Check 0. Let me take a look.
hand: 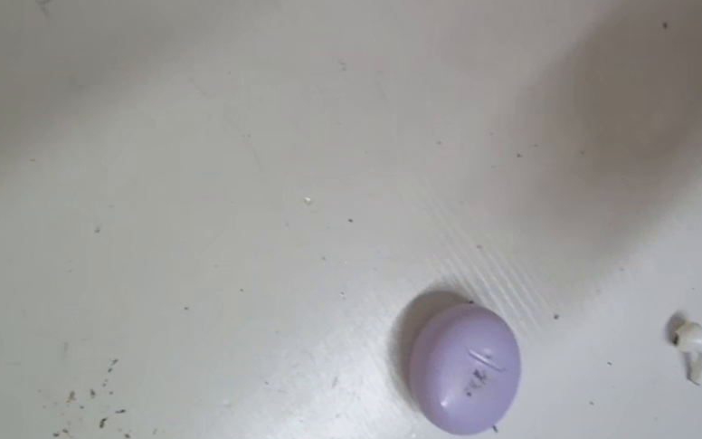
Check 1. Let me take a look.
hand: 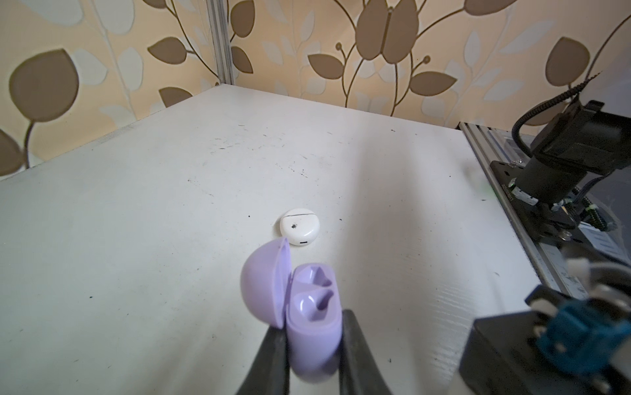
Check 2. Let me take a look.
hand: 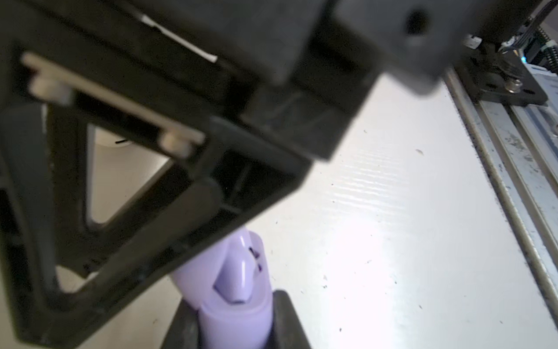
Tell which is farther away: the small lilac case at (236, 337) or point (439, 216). Point (439, 216)
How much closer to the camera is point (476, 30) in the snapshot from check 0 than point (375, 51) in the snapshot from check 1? 32.3 centimetres
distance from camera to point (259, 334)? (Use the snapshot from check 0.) About 23.7 centimetres
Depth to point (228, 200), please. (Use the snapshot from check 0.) About 22.9 centimetres
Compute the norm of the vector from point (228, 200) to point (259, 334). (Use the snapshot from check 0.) About 4.9 centimetres
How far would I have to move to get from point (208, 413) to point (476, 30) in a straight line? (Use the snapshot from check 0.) About 18.5 centimetres
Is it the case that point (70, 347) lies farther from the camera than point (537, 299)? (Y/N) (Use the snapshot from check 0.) N
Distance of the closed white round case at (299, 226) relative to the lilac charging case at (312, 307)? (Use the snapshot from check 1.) About 18.0 centimetres
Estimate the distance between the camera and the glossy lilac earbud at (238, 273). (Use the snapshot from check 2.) About 8.3 centimetres
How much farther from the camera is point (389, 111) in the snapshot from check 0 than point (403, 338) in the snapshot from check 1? 5.1 centimetres
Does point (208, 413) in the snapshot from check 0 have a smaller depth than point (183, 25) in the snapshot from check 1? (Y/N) Y
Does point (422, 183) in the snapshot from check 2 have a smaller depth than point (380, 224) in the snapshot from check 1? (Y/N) Y
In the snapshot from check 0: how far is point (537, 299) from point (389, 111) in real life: About 11.0 centimetres
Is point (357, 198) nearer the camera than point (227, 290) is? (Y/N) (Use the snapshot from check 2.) N
